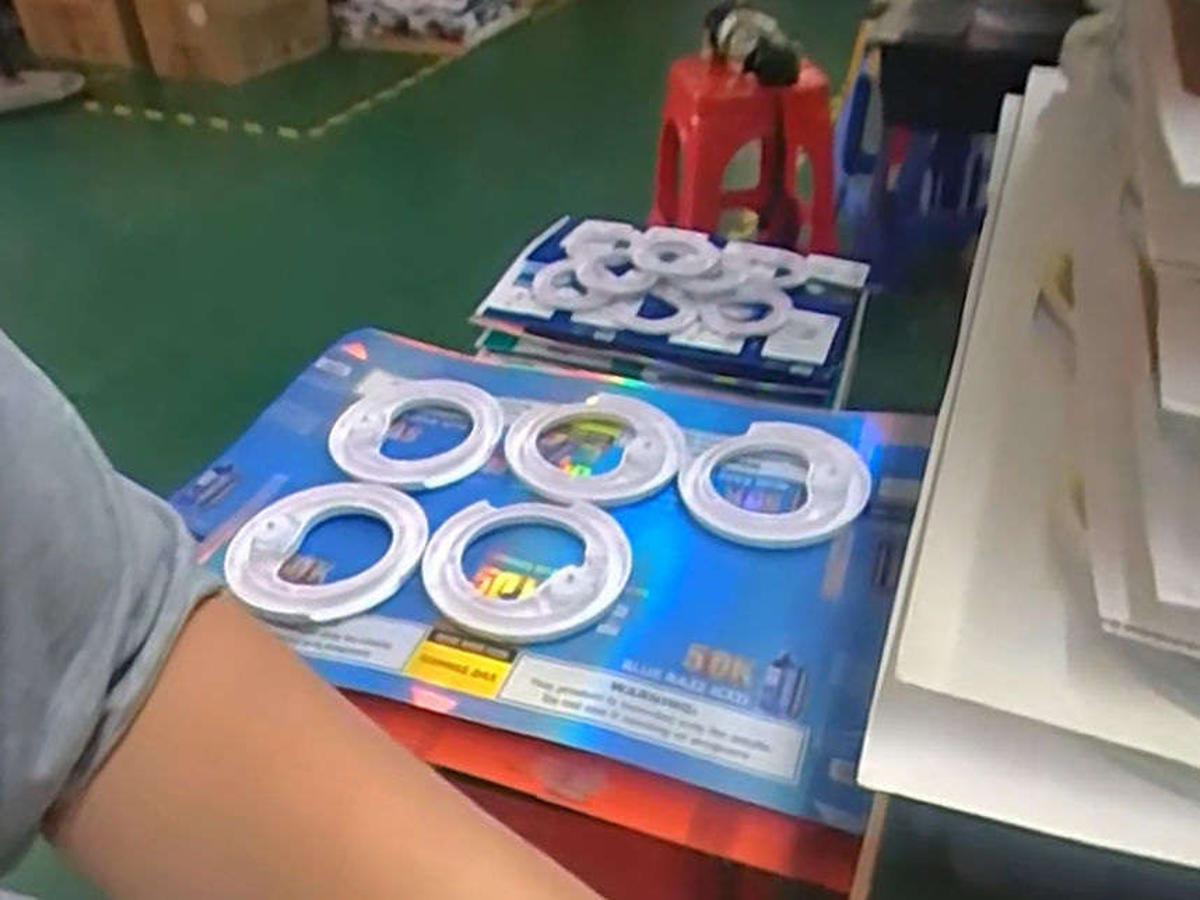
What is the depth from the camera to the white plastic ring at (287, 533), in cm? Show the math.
Edges: (225, 580), (427, 520)
Real size across the view ≈ 14.8 cm
Size in the image = √((427 - 225)² + (580 - 520)²) = 211 px
Focal length ≈ 1010 px
Depth = focal length × real size / size in the image = 1010 × 14.8 / 211 = 70.8 cm
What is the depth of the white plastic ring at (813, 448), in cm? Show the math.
Edges: (677, 484), (871, 484)
Real size across the view ≈ 14.2 cm
Size in the image = 871 - 677 = 194 px
Depth = focal length × real size / size in the image = 1010 × 14.2 / 194 = 73.9 cm
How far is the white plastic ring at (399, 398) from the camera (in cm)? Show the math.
Edges: (328, 435), (501, 434)
Real size across the view ≈ 13.8 cm
Size in the image = √((501 - 328)² + (435 - 434)²) = 173 px
Depth = focal length × real size / size in the image = 1010 × 13.8 / 173 = 80.6 cm
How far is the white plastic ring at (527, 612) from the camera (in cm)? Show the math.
Edges: (420, 572), (631, 572)
Real size across the view ≈ 14.0 cm
Size in the image = 631 - 420 = 211 px
Depth = focal length × real size / size in the image = 1010 × 14.0 / 211 = 67.0 cm
